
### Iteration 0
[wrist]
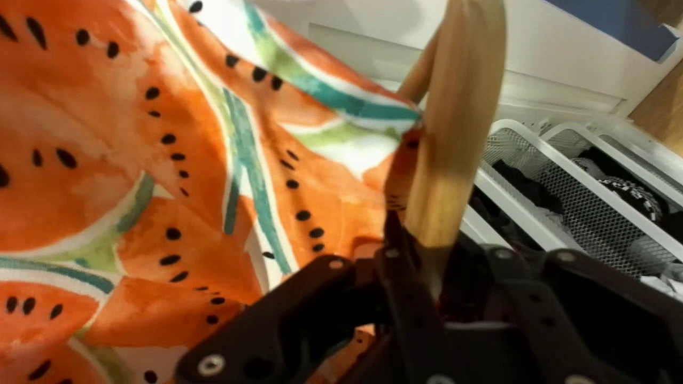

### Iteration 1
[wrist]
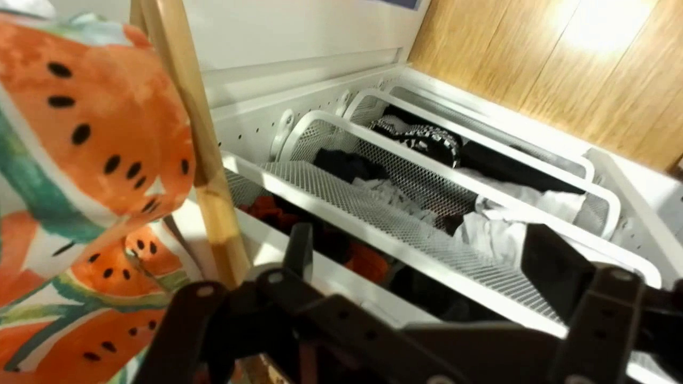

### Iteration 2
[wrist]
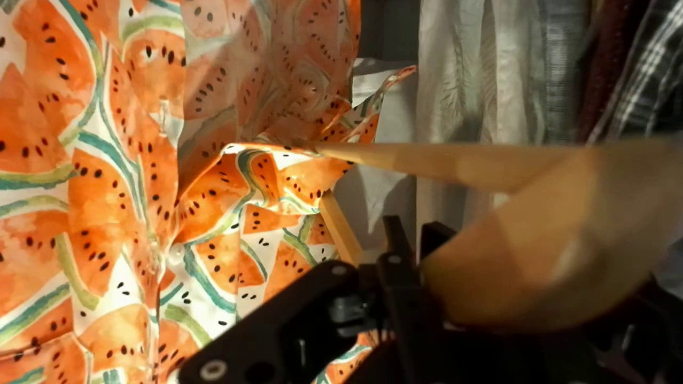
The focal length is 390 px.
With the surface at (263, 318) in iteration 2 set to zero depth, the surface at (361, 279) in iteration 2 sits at 2.5 cm.
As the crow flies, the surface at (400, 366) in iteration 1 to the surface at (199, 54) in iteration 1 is 32.7 cm.

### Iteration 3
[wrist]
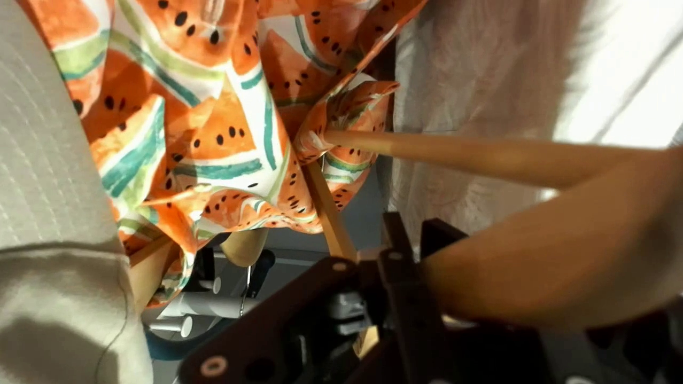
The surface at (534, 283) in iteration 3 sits 8.5 cm from the camera.
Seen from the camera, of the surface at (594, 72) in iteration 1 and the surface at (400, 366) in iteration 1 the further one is the surface at (594, 72) in iteration 1.

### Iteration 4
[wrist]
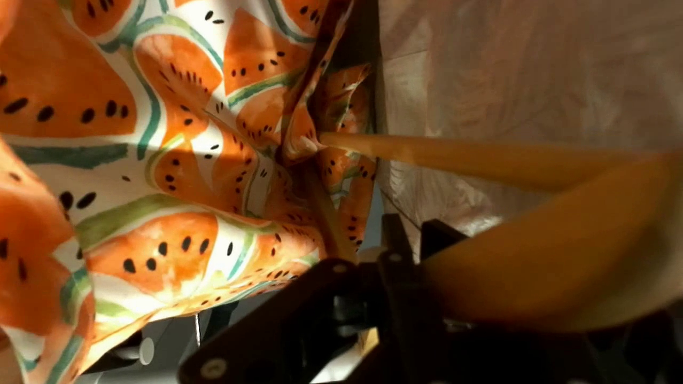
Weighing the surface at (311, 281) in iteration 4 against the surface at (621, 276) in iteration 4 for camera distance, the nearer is the surface at (621, 276) in iteration 4.

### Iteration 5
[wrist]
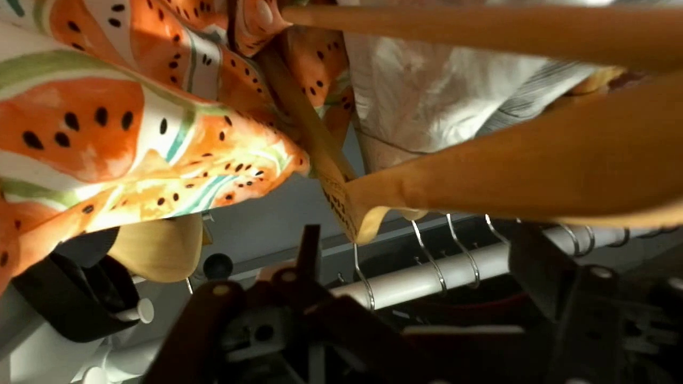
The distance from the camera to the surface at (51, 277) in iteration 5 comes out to 22.4 cm.
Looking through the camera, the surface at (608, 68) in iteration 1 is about 81.1 cm away.
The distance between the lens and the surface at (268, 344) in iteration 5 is 10.3 cm.
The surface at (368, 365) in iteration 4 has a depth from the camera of 8.4 cm.
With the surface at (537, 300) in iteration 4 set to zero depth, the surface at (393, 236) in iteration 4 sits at 5.9 cm.
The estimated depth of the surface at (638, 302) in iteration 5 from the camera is 11.2 cm.
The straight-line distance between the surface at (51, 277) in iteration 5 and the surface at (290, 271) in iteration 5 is 18.5 cm.
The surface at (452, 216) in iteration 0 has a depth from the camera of 13.2 cm.
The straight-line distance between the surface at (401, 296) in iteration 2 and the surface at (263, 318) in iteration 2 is 3.4 cm.
